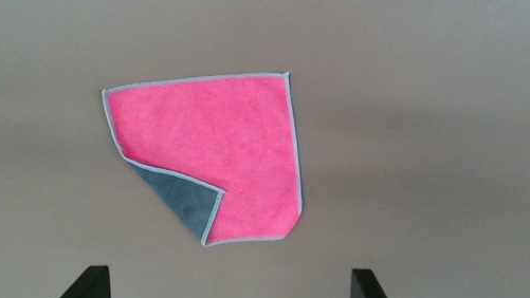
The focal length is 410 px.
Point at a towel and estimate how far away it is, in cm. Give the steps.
Location: (211, 142)
Opposite edges: (195, 78), (212, 245)
Span in the image = √((212 - 195)² + (245 - 78)²) = 168 px
True span ≈ 23.8 cm
Depth = focal length × true span / span in the image = 410 × 23.8 / 168 = 58.1 cm
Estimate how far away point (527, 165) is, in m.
0.556
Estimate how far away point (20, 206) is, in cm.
57.1
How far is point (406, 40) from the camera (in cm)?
51.1
